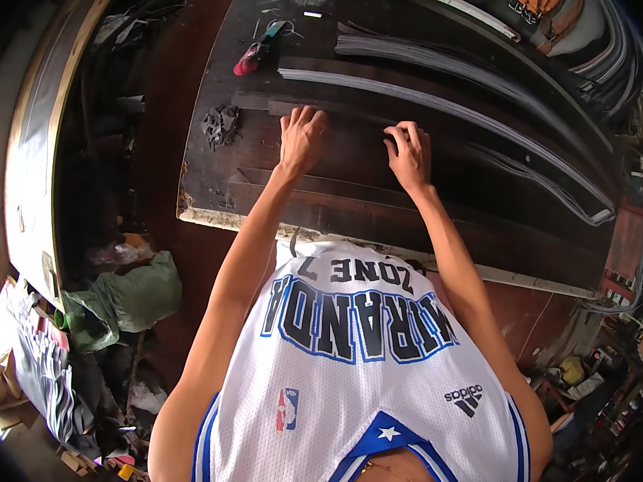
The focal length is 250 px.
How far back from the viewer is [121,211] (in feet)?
3.754

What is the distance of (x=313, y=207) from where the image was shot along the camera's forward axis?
1.667 ft

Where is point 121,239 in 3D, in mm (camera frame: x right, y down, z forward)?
(-1213, -13, 1139)

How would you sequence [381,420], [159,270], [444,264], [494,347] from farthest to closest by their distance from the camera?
[159,270] → [444,264] → [494,347] → [381,420]

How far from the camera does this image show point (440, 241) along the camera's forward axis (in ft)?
1.302

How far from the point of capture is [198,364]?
8.95 inches

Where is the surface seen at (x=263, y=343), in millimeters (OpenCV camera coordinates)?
(-63, 111, 247)

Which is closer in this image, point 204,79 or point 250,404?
point 250,404

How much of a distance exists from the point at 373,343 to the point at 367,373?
3.7cm

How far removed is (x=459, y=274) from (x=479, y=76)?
45.8 centimetres

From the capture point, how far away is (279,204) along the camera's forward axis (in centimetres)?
39.4

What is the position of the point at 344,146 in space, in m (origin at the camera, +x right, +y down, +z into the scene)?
(0.046, -0.186, 0.461)

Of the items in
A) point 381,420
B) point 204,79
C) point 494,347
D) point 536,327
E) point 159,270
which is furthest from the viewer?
point 536,327

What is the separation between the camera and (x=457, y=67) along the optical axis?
38.8 cm

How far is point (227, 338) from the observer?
0.261 m

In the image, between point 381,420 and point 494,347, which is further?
point 494,347

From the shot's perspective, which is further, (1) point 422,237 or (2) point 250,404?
(1) point 422,237

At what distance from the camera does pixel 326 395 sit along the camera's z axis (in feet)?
0.598

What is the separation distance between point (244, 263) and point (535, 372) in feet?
11.495

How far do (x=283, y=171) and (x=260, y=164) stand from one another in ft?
0.364

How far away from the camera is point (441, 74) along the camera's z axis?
0.392m

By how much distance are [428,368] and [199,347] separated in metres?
0.259

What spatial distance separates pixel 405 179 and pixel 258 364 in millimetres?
382
